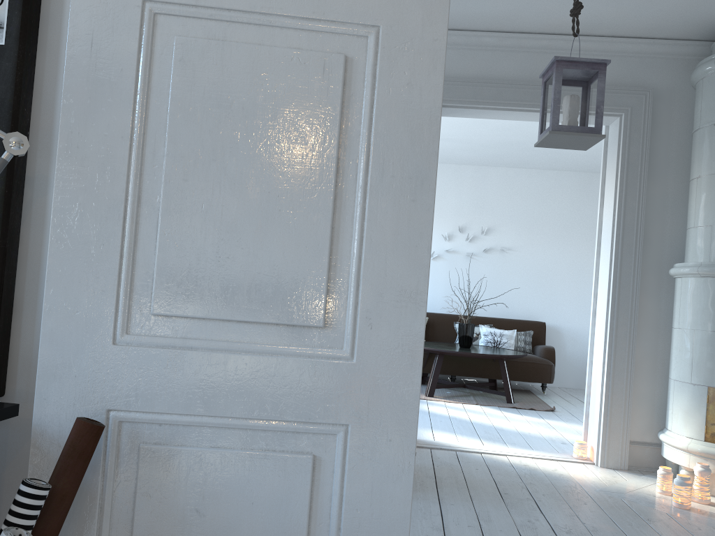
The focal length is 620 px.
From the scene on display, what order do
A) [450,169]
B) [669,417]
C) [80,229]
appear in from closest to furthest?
[80,229] → [669,417] → [450,169]

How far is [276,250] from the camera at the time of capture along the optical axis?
1.09m

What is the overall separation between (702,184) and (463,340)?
11.1 feet

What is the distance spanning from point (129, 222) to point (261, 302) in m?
0.27

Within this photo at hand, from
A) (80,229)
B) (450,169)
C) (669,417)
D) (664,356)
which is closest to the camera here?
(80,229)

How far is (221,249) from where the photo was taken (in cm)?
109

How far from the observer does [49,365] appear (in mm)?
1061

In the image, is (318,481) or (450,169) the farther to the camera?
(450,169)

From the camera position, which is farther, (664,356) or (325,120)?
(664,356)

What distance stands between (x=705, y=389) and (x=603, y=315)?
79 cm

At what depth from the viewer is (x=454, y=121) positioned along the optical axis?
626 cm

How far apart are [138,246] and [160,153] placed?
17 centimetres

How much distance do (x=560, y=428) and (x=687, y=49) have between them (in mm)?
3054

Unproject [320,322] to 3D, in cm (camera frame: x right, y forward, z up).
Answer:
(-7, 110, -8)

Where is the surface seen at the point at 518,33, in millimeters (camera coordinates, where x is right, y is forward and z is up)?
(1069, 4110, 1635)

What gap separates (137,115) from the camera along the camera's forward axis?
1.08 m

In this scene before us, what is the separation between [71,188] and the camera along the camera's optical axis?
107 centimetres

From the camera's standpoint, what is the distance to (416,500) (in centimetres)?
309

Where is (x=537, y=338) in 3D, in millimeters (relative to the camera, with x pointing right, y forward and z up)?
(2252, 7754, -745)

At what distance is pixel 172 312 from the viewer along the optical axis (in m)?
1.08

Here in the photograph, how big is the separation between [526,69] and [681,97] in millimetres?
1026

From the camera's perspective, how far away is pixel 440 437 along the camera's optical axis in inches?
178
